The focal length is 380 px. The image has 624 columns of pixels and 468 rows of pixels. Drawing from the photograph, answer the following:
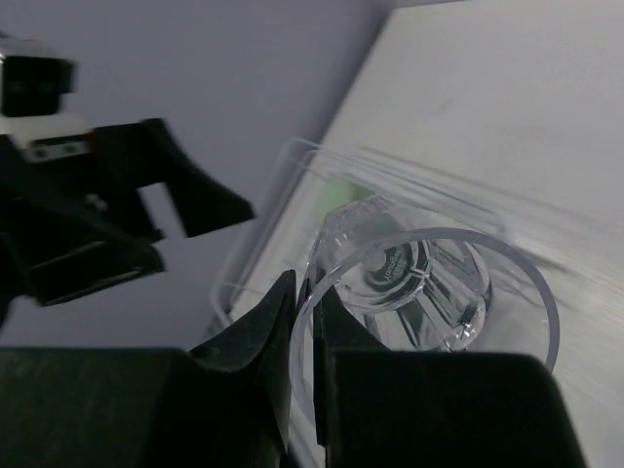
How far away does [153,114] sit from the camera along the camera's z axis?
0.632m

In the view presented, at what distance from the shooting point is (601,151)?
38.5cm

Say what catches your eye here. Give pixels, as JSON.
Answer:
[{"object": "clear glass", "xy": [419, 283]}]

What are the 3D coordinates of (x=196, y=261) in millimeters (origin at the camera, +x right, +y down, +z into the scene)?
(-248, 61, 769)

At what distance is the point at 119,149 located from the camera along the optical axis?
0.281 metres

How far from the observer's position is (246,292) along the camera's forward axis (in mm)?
797

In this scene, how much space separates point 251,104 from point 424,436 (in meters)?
0.738

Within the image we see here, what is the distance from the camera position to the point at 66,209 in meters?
0.210

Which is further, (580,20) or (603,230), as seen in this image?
(580,20)

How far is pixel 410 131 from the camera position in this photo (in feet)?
1.954

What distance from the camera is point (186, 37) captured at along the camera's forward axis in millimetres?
616

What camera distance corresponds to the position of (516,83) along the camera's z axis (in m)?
0.484

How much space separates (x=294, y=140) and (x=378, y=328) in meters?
0.634

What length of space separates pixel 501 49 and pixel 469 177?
0.628ft

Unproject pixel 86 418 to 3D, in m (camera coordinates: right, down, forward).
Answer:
(-0.018, 0.015, 0.030)

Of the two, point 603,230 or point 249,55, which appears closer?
point 603,230

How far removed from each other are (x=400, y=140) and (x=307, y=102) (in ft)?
0.813

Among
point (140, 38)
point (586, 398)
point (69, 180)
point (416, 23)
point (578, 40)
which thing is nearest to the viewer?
point (69, 180)
